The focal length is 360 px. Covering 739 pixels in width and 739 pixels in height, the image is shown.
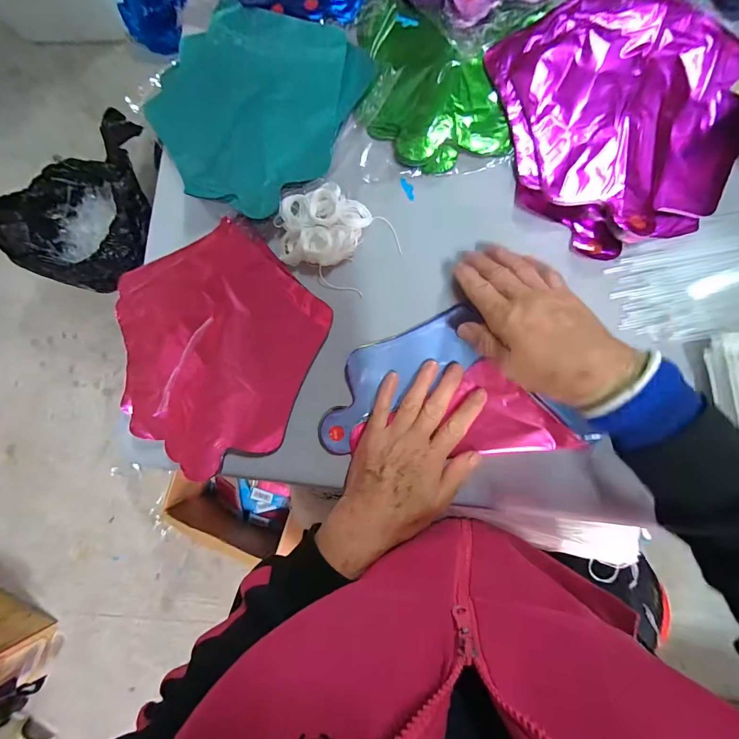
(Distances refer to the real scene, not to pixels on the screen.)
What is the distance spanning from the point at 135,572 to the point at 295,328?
114.2 cm

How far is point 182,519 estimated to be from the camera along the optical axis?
2.586 feet

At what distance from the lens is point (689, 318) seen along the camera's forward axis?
1.093 feet

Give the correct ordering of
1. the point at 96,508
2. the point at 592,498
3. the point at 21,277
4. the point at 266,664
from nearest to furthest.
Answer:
the point at 266,664 → the point at 592,498 → the point at 96,508 → the point at 21,277

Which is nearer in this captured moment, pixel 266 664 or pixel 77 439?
pixel 266 664

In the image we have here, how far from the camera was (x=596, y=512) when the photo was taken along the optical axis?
1.143ft

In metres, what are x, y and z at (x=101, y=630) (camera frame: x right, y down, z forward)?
(-0.822, 0.798, 1.072)

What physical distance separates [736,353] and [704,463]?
0.143 meters

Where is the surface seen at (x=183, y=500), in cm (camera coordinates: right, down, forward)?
(-43.1, 30.3, 81.8)

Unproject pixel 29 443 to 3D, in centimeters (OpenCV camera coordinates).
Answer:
(-116.1, 25.3, 119.4)

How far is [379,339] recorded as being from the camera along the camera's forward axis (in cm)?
37.6

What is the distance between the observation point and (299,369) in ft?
1.240

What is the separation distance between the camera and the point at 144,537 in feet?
3.548

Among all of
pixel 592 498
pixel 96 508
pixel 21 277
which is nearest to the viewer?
pixel 592 498

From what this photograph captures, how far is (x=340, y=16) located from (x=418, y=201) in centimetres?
22.8

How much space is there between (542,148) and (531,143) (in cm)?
1.3

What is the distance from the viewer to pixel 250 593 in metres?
0.316

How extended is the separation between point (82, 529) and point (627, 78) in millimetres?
1623

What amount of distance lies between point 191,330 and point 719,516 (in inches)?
18.35

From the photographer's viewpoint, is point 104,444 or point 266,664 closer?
point 266,664

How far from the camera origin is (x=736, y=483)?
22.4 cm

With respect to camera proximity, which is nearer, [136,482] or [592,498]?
[592,498]

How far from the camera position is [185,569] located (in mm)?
1097
